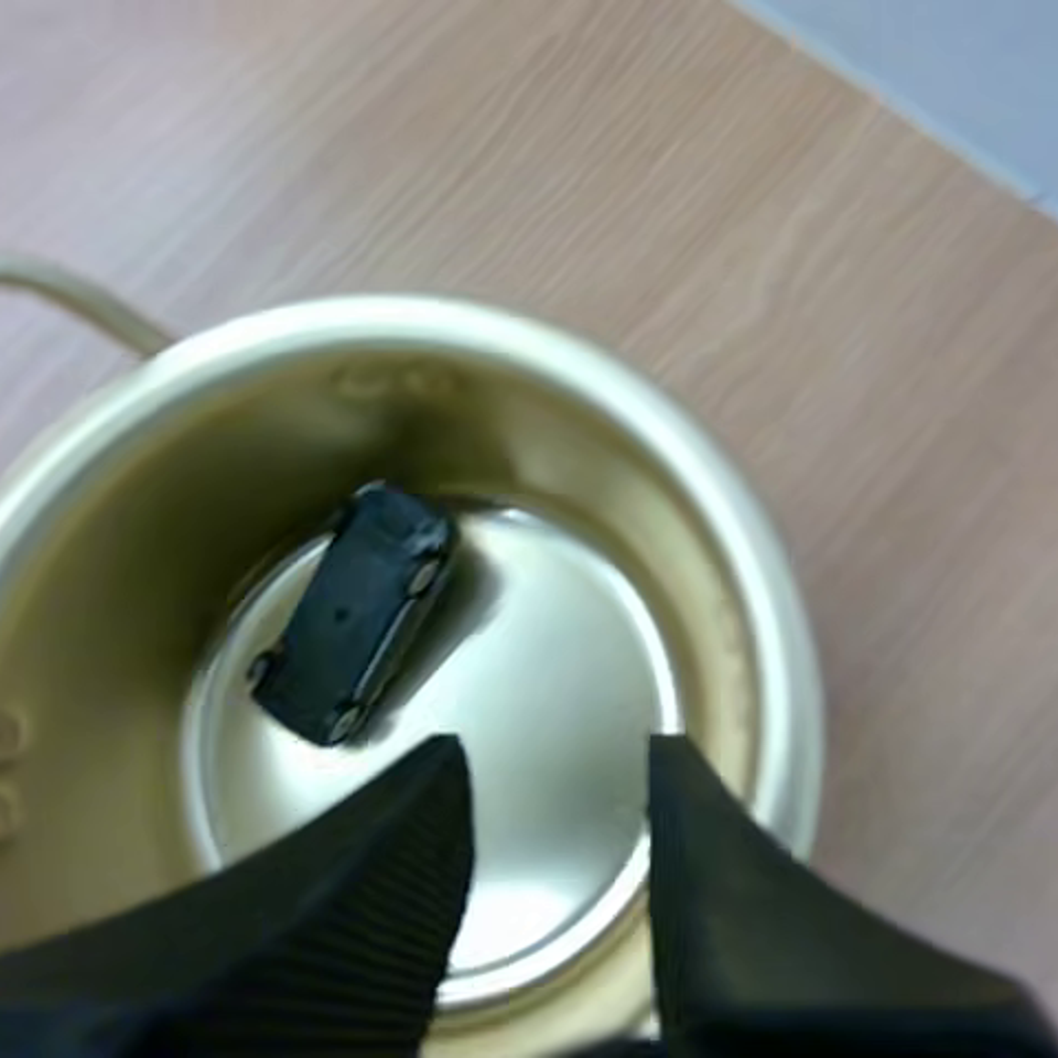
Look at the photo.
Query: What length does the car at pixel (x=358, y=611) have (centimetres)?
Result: Best guess, 6 cm.
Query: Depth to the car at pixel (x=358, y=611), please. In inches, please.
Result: I'd say 8 in.
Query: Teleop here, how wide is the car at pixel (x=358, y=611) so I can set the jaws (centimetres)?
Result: Probably around 3 cm.
